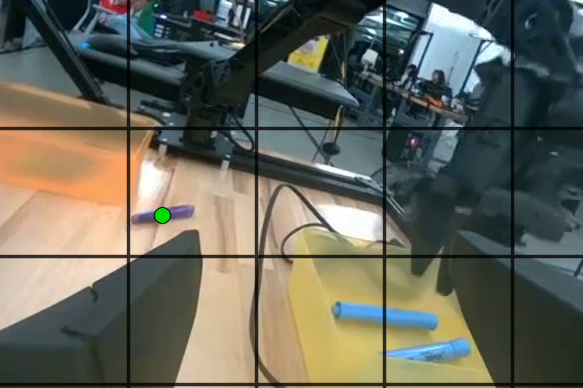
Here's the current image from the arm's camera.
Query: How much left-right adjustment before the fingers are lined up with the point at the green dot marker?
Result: 6.3 inches left.
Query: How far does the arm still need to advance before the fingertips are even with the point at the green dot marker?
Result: 14.5 inches.
